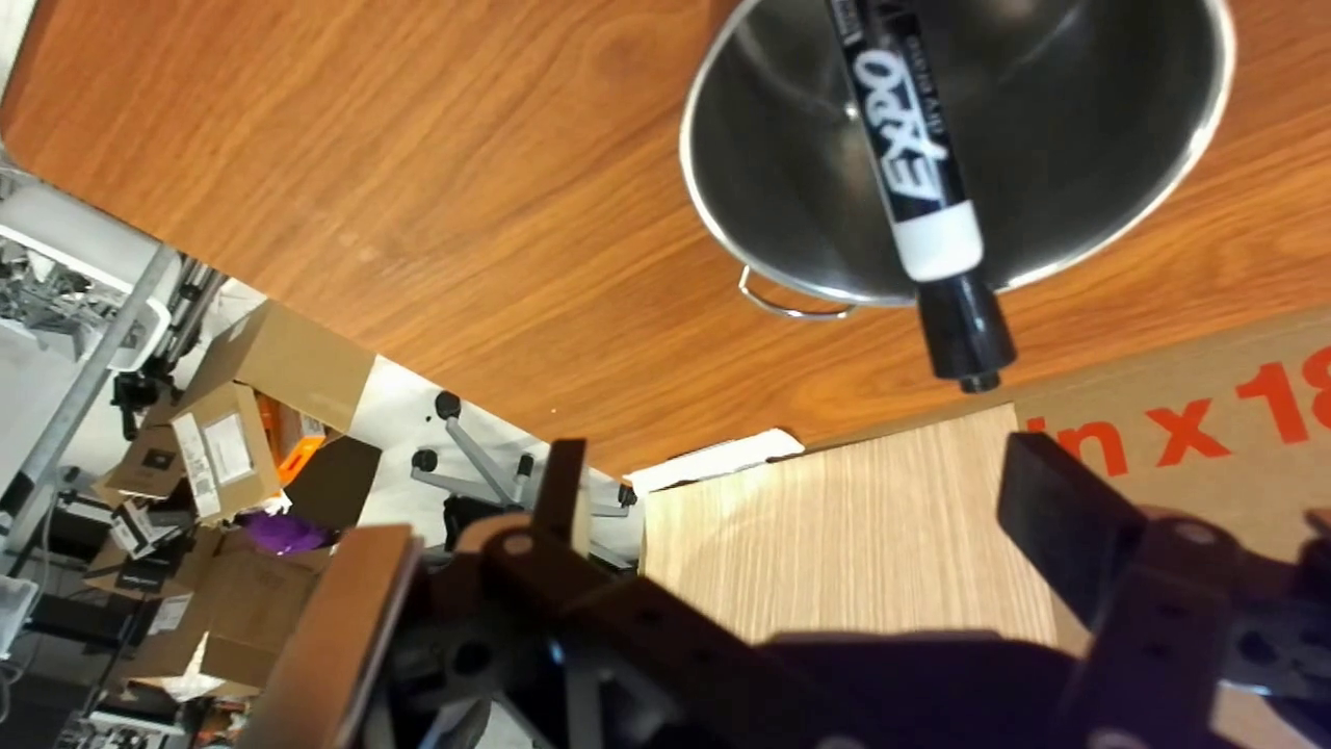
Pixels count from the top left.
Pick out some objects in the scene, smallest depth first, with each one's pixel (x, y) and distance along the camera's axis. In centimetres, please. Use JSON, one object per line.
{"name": "metal bowl", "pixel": [1070, 122], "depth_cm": 17.0}
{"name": "flat brown cardboard", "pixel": [1231, 431], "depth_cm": 27.0}
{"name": "light wooden board", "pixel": [896, 533], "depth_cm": 35.1}
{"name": "open cardboard box", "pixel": [277, 353], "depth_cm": 144.9}
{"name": "orange object", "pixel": [299, 435], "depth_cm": 148.6}
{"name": "flat brown cardboard", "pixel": [152, 466], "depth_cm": 207.0}
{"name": "purple plastic bag", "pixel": [281, 534], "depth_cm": 218.3}
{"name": "flat brown cardboard", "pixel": [249, 601], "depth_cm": 250.1}
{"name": "flat brown cardboard", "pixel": [103, 573], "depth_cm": 266.9}

